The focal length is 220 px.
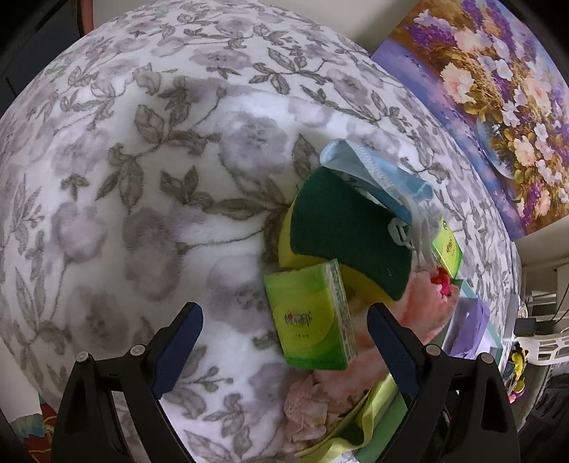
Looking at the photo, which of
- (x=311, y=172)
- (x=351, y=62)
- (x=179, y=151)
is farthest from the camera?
(x=351, y=62)

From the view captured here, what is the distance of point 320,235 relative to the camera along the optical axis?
12.8cm

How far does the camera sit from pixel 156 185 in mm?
138

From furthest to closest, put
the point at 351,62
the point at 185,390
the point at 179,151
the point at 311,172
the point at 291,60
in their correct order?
the point at 351,62, the point at 291,60, the point at 311,172, the point at 179,151, the point at 185,390

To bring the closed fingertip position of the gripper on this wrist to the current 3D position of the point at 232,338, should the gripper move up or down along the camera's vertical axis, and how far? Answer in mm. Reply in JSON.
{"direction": "down", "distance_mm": 29}

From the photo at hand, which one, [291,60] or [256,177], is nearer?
[256,177]

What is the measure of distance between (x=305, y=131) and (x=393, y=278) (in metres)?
0.149

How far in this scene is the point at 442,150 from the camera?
10.77 inches

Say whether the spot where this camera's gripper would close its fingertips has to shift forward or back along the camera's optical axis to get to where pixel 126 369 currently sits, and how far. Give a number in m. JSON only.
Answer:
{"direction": "back", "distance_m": 0.078}

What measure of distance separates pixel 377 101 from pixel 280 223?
0.242 metres

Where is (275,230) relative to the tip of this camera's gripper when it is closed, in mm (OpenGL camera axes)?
(-5, 45, -30)

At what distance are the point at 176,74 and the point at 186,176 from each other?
0.116 metres

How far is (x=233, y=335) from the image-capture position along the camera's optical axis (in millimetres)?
138

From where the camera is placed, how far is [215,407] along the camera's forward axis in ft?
0.400

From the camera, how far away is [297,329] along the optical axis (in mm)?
124

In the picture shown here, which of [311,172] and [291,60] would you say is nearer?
[311,172]

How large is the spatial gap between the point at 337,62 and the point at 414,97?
17.6 cm

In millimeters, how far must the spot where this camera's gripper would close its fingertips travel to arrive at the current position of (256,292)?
25

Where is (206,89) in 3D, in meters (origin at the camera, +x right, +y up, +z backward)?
(-0.071, 0.142, -0.153)

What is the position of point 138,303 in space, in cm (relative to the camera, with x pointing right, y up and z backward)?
(-9.9, -4.0, -12.1)

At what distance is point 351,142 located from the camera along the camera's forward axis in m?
0.135

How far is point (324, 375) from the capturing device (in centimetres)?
12.7

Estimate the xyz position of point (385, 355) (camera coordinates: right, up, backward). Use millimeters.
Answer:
(48, -52, -86)

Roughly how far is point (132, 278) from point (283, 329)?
4.28 inches

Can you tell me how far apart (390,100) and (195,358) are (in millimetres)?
394

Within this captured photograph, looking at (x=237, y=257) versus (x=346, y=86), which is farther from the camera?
(x=346, y=86)

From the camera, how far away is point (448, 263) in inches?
7.38
